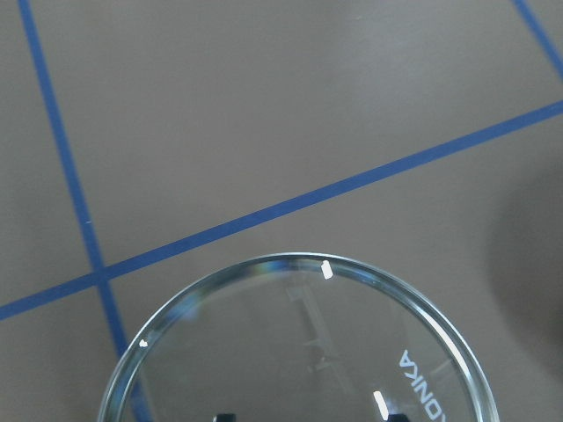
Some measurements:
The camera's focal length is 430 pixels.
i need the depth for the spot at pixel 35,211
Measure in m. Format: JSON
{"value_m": 0.34}
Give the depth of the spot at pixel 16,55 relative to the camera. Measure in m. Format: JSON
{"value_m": 0.37}
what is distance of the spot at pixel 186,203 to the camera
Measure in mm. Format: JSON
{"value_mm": 329}
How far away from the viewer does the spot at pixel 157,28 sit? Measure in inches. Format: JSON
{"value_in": 14}
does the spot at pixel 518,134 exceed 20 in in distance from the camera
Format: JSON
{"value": false}
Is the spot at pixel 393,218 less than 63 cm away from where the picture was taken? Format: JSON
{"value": true}
